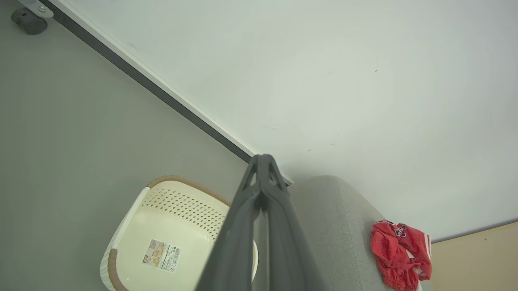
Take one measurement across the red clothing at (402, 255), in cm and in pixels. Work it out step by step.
Real span ≈ 14.6 cm
Endpoints: (376, 255), (430, 255)
Span in the image = 430 - 376 = 54 px
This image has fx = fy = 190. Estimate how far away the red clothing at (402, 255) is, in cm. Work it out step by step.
Depth = focal length · real span / span in the image = 190 · 14.6 / 54 = 51.4 cm
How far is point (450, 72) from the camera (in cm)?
54.3
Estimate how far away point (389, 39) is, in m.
0.502
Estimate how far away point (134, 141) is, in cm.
53.8
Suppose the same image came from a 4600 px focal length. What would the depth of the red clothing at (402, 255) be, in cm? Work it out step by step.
Depth = focal length · real span / span in the image = 4600 · 14.6 / 54 = 1243.7 cm
